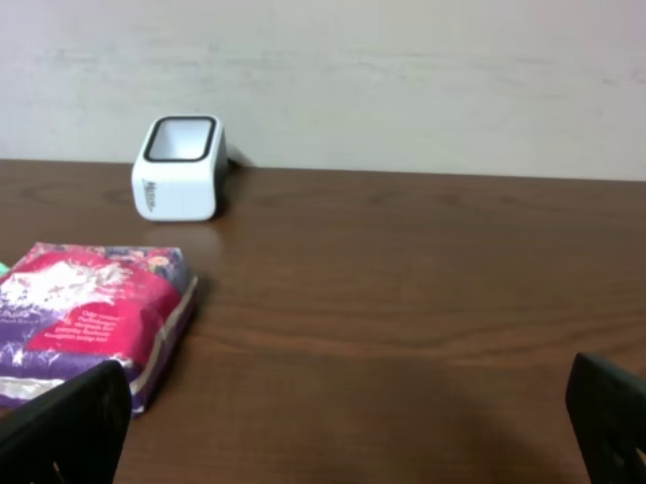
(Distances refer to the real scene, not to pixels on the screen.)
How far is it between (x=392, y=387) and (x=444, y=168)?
1.239 ft

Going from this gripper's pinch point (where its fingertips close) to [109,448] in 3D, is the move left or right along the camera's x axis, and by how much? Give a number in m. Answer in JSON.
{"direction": "left", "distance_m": 0.045}

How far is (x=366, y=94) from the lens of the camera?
54.9 centimetres

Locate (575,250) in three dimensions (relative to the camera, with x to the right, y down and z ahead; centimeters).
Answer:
(25.3, 0.9, 42.6)

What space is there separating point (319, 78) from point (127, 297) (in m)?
0.375

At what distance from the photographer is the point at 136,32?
0.543 m

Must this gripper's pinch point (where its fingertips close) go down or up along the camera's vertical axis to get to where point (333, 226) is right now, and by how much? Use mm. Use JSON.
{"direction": "up", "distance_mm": 51}

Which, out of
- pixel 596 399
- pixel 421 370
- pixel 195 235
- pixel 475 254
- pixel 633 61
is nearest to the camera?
pixel 596 399

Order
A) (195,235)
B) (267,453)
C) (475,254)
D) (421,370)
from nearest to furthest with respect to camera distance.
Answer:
(267,453) < (421,370) < (475,254) < (195,235)

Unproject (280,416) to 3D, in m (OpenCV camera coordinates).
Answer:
(-0.026, 0.109, 0.275)

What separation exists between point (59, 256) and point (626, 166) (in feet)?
2.135

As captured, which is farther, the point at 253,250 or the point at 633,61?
the point at 633,61

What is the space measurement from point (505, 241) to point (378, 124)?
0.228m

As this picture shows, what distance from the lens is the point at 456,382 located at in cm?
29.2

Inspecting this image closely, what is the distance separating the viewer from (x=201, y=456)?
254mm

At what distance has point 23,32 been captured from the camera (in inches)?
22.02

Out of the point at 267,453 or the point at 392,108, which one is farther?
the point at 392,108

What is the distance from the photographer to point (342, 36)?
518 mm

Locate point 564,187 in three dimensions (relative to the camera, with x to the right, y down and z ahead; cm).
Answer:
(31.1, -7.0, 54.7)

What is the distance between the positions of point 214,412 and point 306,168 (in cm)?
39.5

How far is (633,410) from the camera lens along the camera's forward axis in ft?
0.235

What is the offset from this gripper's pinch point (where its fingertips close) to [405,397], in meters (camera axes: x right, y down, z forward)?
(0.051, 0.067, 0.189)

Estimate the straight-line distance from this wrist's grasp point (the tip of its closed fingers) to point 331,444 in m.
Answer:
0.183

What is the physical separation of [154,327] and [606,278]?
38.0 cm

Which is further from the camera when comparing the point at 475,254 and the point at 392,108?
the point at 392,108

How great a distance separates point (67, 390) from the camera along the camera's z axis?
8.1 centimetres

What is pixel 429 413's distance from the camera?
27.3cm
